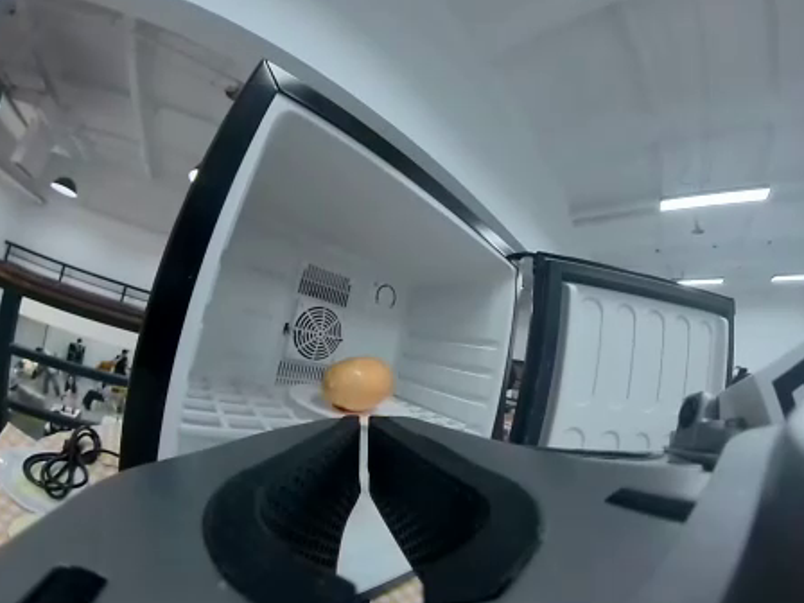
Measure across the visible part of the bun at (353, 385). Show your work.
Real span ~ 8.0 cm
Opposite edges: (322, 385), (392, 385)
Span in the image = 392 - 322 = 70 px
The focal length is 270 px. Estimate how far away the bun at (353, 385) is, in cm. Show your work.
Distance from the camera = focal length * real span / span in the image = 270 * 8.0 / 70 = 30.9 cm
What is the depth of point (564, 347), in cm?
31.2
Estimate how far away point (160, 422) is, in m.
0.12
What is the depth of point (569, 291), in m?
0.33
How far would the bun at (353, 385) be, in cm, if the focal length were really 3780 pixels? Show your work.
Distance from the camera = focal length * real span / span in the image = 3780 * 8.0 / 70 = 432.0 cm
